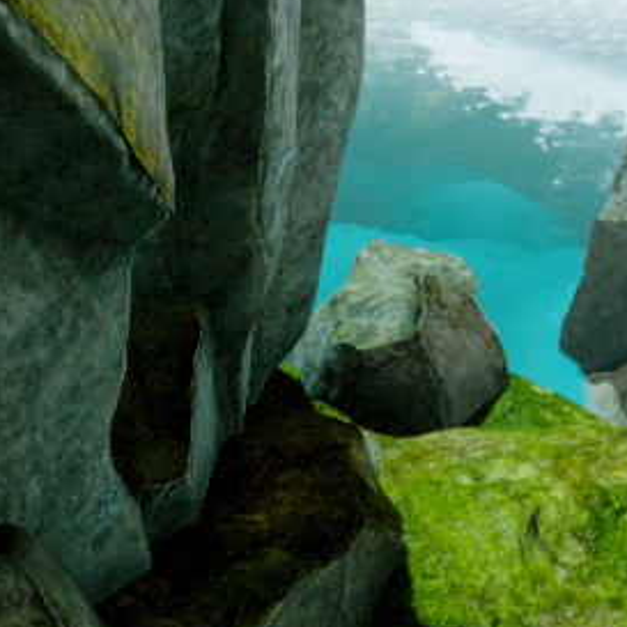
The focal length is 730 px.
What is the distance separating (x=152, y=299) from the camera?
12.9 feet

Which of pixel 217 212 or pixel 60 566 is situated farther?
pixel 217 212

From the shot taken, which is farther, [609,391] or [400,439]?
[609,391]

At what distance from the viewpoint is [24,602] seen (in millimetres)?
2338

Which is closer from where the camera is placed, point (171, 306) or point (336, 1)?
point (171, 306)

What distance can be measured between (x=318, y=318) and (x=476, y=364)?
164cm

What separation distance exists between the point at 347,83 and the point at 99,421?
4.20 m

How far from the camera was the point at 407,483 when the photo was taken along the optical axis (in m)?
5.24

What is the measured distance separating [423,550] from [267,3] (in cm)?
307

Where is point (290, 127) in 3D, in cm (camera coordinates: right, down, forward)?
(-10, -92, 410)

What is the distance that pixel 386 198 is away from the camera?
121ft

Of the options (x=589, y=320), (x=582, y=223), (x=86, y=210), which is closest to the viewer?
(x=86, y=210)

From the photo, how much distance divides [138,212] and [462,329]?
5372mm

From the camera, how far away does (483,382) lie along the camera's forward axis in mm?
7120

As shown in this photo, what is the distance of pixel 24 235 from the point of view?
1.97 metres

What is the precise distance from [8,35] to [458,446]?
474 cm

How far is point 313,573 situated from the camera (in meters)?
3.78

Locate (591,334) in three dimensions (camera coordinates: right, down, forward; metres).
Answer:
(6.08, 0.52, 15.87)

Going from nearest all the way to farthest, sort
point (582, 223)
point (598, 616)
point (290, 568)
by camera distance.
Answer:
1. point (290, 568)
2. point (598, 616)
3. point (582, 223)

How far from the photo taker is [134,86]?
1.99m

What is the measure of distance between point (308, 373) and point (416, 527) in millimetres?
2581

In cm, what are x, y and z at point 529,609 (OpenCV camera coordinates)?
(139, 189, 436)

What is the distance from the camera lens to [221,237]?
13.0ft
